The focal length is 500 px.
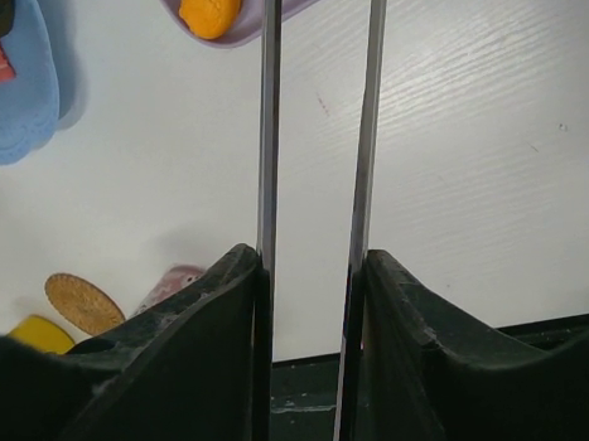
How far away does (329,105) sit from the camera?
0.978 ft

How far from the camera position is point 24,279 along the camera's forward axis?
609 mm

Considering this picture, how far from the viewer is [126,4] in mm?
307

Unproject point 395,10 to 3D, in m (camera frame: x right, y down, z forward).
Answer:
(0.052, -0.108, 0.247)

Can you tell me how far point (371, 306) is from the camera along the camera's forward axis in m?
0.125

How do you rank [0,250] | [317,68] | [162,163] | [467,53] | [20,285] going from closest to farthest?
1. [467,53]
2. [317,68]
3. [162,163]
4. [0,250]
5. [20,285]

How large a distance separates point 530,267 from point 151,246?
32.1cm

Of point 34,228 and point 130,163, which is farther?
point 34,228

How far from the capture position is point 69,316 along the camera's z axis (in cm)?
61.6

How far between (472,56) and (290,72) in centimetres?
10.5

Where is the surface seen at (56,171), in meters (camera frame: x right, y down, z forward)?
(-0.212, -0.044, 0.448)

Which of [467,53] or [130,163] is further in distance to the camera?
[130,163]

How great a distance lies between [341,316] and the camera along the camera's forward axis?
42.5 centimetres

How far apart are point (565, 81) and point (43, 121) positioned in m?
0.363

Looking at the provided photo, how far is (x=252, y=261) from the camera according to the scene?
0.130 metres

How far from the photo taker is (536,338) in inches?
14.14

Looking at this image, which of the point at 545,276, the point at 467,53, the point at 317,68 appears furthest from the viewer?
the point at 545,276

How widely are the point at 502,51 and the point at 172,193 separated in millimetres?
271

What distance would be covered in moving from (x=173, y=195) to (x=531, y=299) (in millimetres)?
282

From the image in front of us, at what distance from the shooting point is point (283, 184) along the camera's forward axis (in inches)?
13.92

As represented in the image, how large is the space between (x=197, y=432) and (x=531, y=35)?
0.772ft

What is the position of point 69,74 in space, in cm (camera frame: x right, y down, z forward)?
(-16.5, -10.7, 36.5)

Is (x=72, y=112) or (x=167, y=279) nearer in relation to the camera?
(x=72, y=112)
